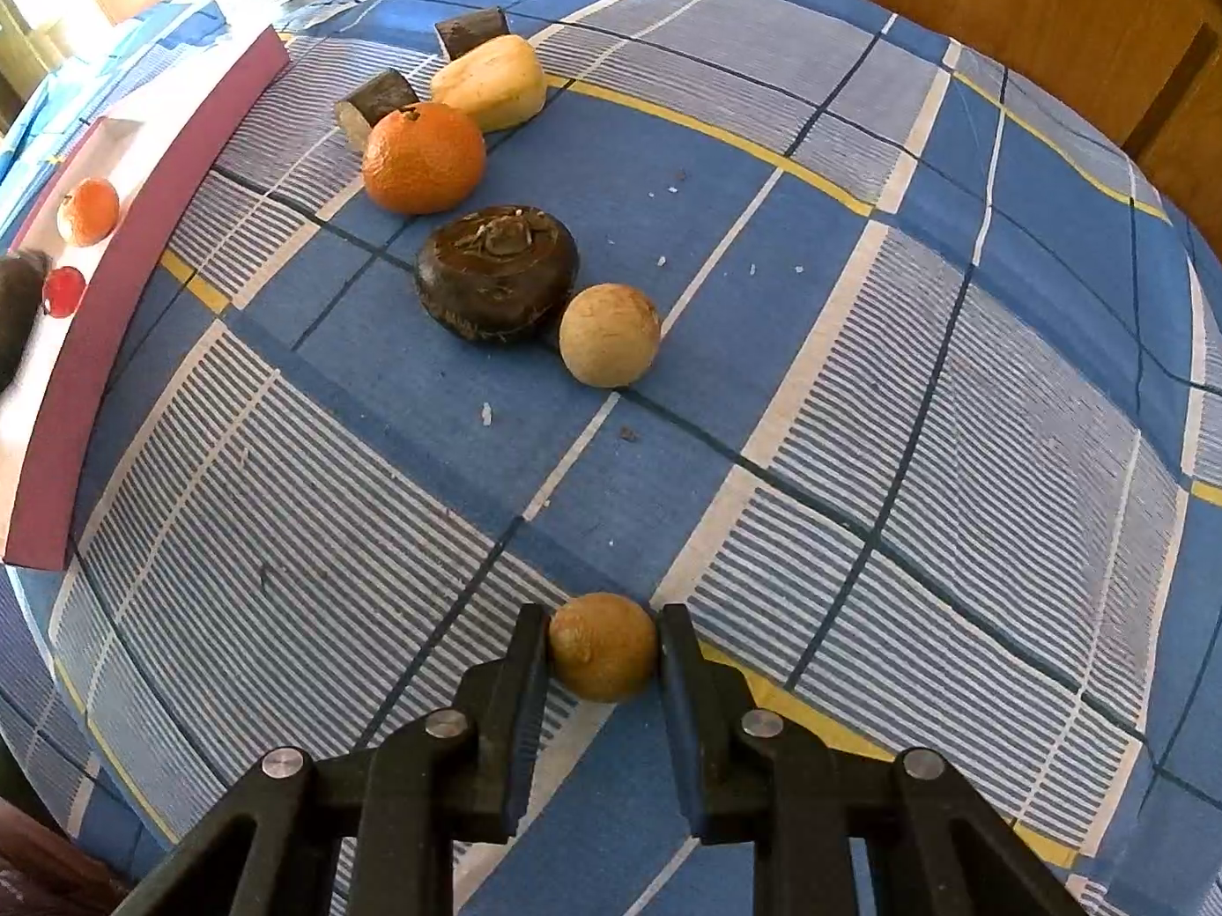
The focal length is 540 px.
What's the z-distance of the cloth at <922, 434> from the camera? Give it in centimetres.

around 13.5 cm

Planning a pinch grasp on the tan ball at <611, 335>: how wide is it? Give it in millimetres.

around 25 mm

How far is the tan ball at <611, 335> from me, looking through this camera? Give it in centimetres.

around 12.5 cm

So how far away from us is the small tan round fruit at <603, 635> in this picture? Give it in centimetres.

around 10.9 cm

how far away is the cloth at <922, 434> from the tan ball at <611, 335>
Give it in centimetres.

around 9.2 cm

